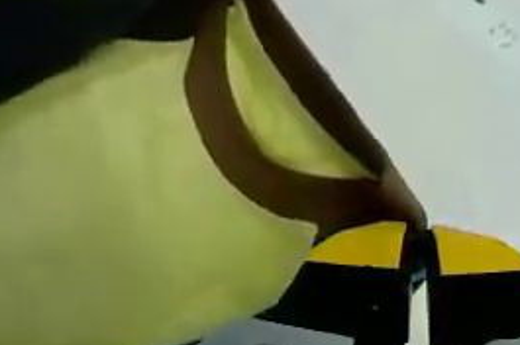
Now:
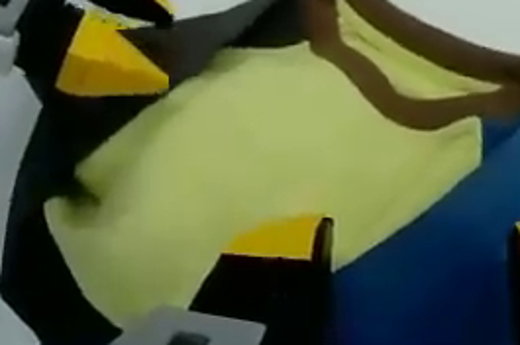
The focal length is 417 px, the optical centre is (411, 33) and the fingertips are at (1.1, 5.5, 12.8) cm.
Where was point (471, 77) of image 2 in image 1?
[344, 148]
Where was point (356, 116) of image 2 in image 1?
[194, 162]
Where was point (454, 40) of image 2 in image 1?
[339, 96]
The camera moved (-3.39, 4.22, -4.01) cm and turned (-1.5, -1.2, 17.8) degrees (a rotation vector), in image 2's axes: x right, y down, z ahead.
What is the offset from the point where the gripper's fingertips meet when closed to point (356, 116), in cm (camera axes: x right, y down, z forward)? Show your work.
Same point in image 1: (194, 162)
Lens distortion: too large to triangulate
Estimated depth ≈ 19.3 cm
Right of the camera = (x − centre x) × depth / focal length = (356 − 411) × 19.3 / 417 = -2.5 cm
Down from the camera = (y − centre y) × depth / focal length = (116 − 33) × 19.3 / 417 = 3.8 cm
Offset = (right, down, depth) − fingertips = (-2.5, 3.8, 19.3) − (1.1, 5.5, 12.8) = (-3.6, -1.7, 6.5) cm
Between the fingers? no
